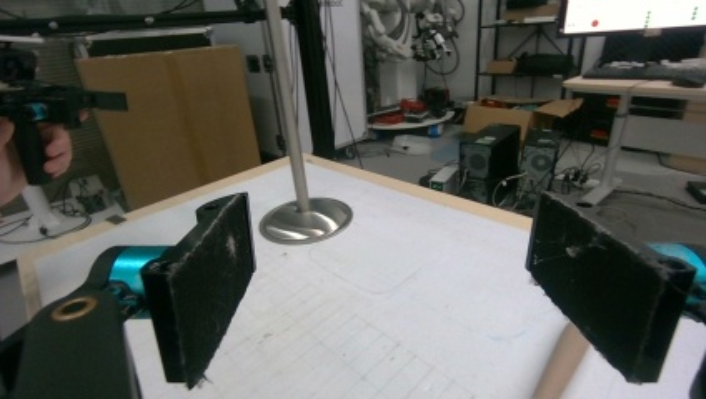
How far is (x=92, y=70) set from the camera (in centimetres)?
161.8

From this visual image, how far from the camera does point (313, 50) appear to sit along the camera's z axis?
1457 mm

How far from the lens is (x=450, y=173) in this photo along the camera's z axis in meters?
1.970

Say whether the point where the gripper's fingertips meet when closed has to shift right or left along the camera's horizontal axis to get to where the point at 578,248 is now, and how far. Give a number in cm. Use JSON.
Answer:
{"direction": "right", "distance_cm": 4.0}

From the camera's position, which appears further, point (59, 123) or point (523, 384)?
point (59, 123)

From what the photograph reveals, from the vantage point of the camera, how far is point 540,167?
5.610 feet

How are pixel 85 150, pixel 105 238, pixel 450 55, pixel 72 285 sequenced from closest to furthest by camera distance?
1. pixel 72 285
2. pixel 105 238
3. pixel 85 150
4. pixel 450 55

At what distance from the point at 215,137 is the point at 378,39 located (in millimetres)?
1586

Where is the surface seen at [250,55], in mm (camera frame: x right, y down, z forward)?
(-652, -931, 2318)

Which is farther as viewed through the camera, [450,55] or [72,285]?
[450,55]

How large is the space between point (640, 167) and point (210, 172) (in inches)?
98.74

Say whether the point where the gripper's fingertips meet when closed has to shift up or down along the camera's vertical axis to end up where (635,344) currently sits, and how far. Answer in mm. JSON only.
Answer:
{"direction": "down", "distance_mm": 18}

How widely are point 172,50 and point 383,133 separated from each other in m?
1.878

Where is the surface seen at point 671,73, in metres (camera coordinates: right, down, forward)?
(1.106, -0.436, 1.241)

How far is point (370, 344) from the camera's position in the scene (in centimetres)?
34.0

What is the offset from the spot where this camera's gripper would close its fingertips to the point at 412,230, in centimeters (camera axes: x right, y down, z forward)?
(7.8, 3.5, 40.9)

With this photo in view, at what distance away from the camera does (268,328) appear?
370 mm

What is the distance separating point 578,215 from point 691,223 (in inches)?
79.58

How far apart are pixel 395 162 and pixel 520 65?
4.536 ft

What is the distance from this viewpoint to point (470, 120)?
282.4 cm

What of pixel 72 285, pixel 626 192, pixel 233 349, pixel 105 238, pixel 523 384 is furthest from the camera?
pixel 626 192

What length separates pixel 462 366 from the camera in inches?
12.16

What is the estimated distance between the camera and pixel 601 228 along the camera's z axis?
72 millimetres

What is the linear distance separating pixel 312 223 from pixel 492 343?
307mm

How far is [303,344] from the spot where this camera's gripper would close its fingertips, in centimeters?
27.4

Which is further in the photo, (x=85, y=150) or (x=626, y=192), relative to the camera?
(x=85, y=150)

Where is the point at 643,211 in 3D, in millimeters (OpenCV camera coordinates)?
(1344, 55, 1650)
